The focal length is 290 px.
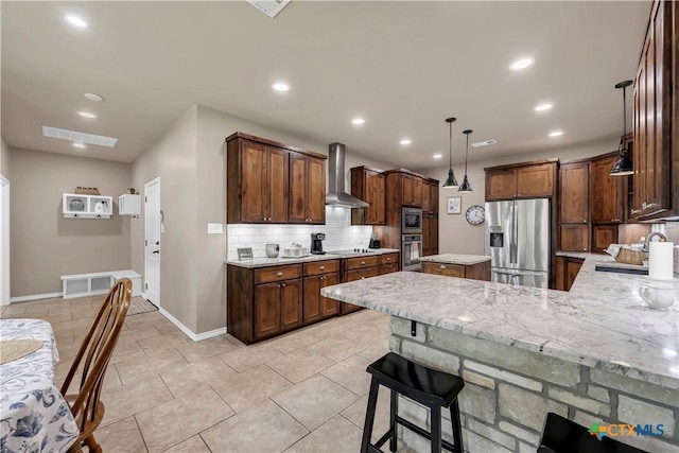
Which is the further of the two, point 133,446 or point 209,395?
point 209,395

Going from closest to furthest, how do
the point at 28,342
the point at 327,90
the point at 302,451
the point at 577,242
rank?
the point at 28,342 < the point at 302,451 < the point at 327,90 < the point at 577,242

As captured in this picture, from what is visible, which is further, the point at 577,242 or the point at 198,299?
the point at 577,242

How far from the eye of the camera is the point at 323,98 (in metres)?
3.16

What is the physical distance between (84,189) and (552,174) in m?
8.56

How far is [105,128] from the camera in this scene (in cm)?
409

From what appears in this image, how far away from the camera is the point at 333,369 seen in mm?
2668

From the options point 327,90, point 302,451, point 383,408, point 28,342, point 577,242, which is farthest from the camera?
point 577,242

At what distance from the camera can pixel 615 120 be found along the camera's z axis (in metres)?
3.74

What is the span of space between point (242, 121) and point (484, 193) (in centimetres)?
482

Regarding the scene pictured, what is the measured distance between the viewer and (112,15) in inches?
76.0

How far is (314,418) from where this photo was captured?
200 cm

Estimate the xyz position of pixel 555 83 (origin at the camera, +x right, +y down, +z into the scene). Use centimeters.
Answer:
(212, -141, 280)

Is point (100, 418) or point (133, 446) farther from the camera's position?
point (133, 446)

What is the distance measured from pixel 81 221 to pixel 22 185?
1.02 m

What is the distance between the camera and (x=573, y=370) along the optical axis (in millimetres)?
1126

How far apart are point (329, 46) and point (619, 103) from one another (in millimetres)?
3402

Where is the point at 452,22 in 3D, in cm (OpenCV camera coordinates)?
(79, -143, 200)

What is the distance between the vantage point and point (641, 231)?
4.05 metres

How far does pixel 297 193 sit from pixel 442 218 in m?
3.95

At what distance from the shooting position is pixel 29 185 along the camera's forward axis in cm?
518

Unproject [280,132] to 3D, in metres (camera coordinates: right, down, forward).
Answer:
(-0.87, -1.39, 4.20)

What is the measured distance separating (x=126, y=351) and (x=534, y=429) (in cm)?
364
